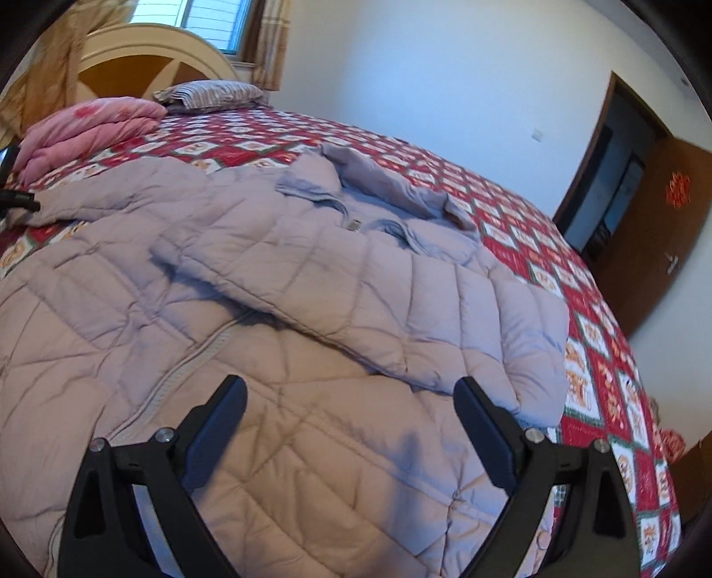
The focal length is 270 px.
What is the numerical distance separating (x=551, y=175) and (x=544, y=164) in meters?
0.111

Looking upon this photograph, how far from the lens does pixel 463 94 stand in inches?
56.60

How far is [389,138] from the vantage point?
43.49 inches

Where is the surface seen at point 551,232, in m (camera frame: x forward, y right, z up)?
(0.694, 0.674, 0.233)

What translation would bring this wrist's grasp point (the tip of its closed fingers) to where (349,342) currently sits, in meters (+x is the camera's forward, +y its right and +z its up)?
(0.036, 0.000, 0.013)

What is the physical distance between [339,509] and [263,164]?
549mm

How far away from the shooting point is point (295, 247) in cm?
22.1

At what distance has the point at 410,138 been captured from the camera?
5.919 feet

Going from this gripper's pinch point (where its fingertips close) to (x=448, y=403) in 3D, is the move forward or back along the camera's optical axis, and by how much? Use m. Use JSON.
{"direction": "forward", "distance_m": 0.025}

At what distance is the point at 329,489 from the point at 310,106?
2450 millimetres

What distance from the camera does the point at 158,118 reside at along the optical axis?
58.8 centimetres

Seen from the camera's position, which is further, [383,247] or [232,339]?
[383,247]

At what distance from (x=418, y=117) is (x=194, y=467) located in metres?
2.260

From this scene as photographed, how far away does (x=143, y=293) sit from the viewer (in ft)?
0.493

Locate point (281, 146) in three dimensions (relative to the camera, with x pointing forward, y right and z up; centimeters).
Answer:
(57.3, -16.0, 38.4)

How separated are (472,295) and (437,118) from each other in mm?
2055

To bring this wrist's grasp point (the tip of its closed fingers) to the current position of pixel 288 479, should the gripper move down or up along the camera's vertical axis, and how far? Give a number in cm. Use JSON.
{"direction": "down", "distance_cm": 3.7}

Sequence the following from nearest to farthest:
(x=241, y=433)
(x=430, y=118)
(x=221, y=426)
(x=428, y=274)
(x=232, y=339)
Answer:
(x=221, y=426) → (x=241, y=433) → (x=232, y=339) → (x=428, y=274) → (x=430, y=118)

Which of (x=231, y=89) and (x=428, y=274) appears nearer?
(x=428, y=274)

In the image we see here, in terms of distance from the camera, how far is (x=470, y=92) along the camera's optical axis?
141.1cm

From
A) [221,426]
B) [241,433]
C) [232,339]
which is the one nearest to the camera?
[221,426]

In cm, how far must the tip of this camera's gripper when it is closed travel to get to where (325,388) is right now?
1.7

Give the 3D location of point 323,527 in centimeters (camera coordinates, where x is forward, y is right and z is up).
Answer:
(8.1, -0.9, -9.0)

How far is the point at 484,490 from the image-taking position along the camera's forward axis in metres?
0.105

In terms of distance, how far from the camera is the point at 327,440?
0.113 meters

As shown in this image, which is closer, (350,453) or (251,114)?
(350,453)

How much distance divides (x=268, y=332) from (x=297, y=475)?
87 millimetres
